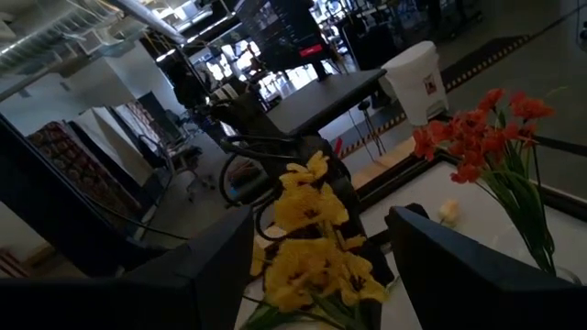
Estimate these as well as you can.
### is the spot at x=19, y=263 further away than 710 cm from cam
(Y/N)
N

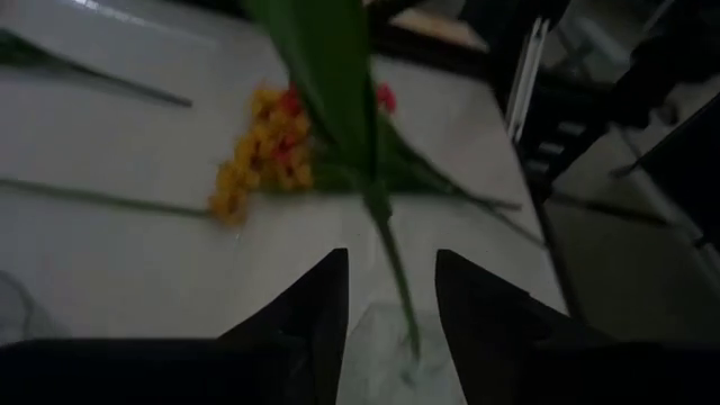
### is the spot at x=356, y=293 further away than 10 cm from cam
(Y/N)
Y

